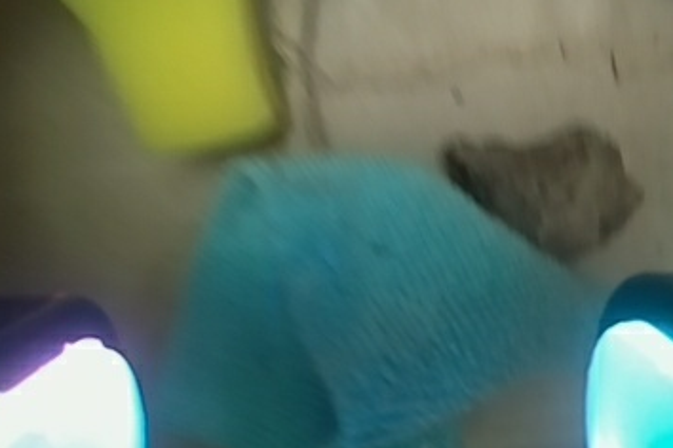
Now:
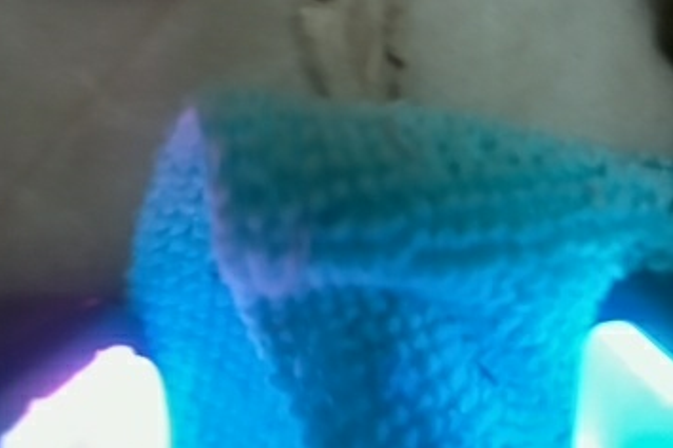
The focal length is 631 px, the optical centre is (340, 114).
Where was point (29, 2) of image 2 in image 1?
[185, 188]
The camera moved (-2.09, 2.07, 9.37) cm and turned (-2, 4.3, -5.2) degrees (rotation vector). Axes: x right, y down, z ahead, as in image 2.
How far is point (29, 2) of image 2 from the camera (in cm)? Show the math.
In image 1: (185, 188)
Lens distortion: small
Corrected for the turn = (185, 188) rotated by (2, -4.3, 5.2) degrees = (129, 150)
Parallax in y = 150 - 2 = 148 px
Pixels from centre = 150 - 114 = 36 px
Depth = (focal length × move down - pixels from centre × move ahead) / parallax = (631 × 2.07 - 36 × 9.37) / 148 = (1306.17 - 337.32) / 148 = 968.85 / 148 = 6.5 cm
